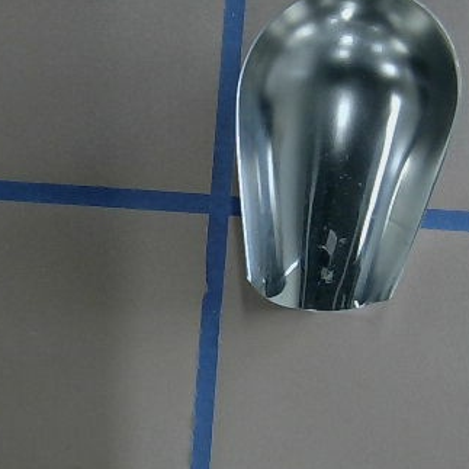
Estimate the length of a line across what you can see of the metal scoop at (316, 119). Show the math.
True size ≈ 9.5 cm
Edges: (237, 119), (452, 119)
Size in pixels = 452 - 237 = 215 px
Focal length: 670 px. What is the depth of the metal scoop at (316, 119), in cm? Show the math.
Depth = focal length * true size / size in pixels = 670 * 9.5 / 215 = 29.6 cm
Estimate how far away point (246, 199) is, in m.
0.310
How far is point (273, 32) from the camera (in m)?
0.294
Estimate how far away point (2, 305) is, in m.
0.341
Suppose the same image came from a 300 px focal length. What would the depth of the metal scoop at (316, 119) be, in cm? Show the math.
Depth = focal length * true size / size in pixels = 300 * 9.5 / 215 = 13.3 cm
